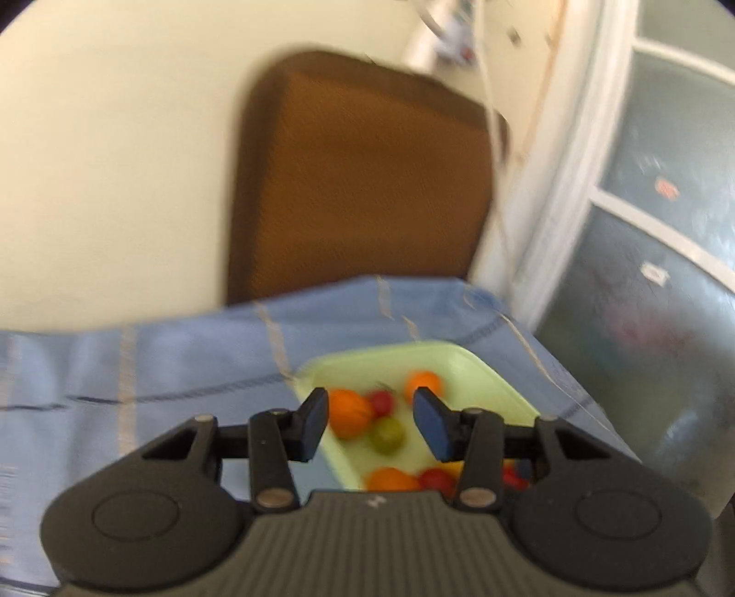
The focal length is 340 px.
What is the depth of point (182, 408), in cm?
24.3
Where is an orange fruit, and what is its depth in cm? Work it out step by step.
Location: (350, 411)
Endpoints: (350, 390), (351, 438)
Size in pixels = √((351 - 350)² + (438 - 390)²) = 48 px
Actual size ≈ 3.7 cm
Distance from the camera = focal length · actual size / size in pixels = 340 · 3.7 / 48 = 26.2 cm
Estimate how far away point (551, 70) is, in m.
0.394
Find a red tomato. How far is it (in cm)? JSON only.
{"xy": [381, 398], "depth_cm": 27.5}
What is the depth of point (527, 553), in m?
0.043
